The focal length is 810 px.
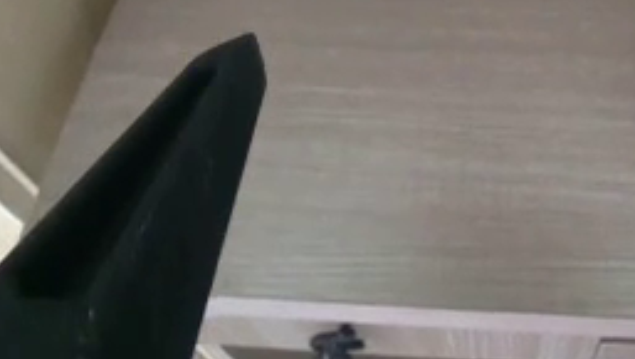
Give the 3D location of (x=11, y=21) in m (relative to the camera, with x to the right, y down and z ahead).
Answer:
(-0.164, -0.088, 0.483)

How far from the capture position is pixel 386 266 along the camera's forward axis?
41.3 centimetres

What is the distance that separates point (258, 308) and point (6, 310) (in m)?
0.343

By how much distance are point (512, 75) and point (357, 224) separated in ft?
0.405

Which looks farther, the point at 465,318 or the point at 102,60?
the point at 102,60

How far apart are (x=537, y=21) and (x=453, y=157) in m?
0.106

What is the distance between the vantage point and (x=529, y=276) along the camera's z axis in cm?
39.6

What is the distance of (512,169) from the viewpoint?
1.392 feet

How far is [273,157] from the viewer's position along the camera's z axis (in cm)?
45.5

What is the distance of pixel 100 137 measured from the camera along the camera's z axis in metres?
0.483

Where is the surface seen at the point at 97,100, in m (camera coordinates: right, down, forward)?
(-0.121, -0.046, 0.494)

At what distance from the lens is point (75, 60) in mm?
539

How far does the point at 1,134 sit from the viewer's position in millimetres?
493

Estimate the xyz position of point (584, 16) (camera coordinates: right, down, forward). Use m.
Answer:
(0.160, -0.097, 0.466)

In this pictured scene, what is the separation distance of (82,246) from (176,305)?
0.045 ft

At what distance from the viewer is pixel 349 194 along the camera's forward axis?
0.436 m

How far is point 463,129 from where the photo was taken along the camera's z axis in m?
0.441

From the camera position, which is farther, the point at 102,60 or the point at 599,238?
the point at 102,60

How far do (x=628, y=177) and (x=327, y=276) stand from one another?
0.537 ft

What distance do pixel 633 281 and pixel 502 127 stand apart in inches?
4.28
